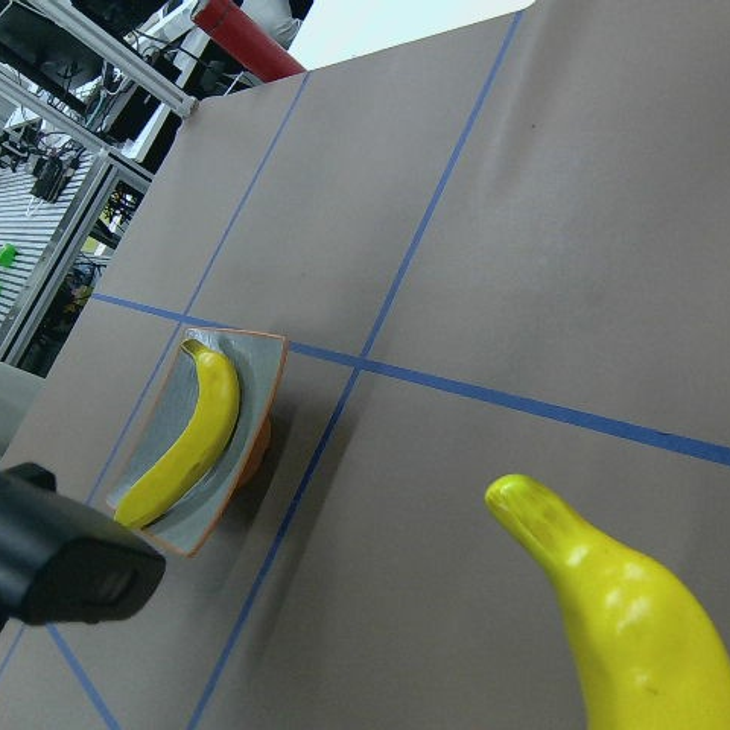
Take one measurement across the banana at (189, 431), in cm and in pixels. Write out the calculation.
True size ~ 16.6 cm
Edge pixels: (156, 517), (220, 353)
Size in pixels = sqrt((220 - 156)**2 + (517 - 353)**2) = 176 px
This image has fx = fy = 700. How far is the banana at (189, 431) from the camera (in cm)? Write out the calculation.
Depth = focal length * true size / size in pixels = 700 * 16.6 / 176 = 66.0 cm
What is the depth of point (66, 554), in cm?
18.9
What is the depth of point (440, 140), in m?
0.714
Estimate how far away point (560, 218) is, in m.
0.555
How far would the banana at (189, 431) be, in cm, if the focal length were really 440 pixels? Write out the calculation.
Depth = focal length * true size / size in pixels = 440 * 16.6 / 176 = 41.5 cm
